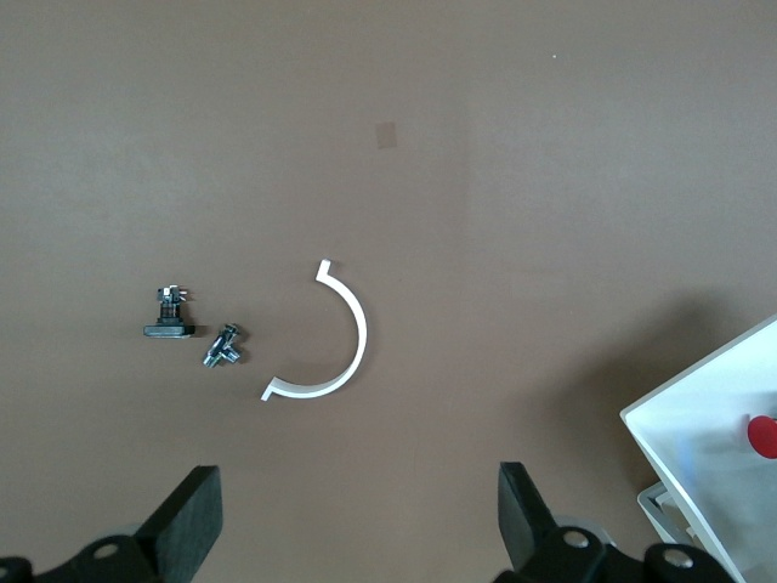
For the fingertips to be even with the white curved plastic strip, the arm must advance 42 cm.
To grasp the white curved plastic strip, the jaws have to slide left.
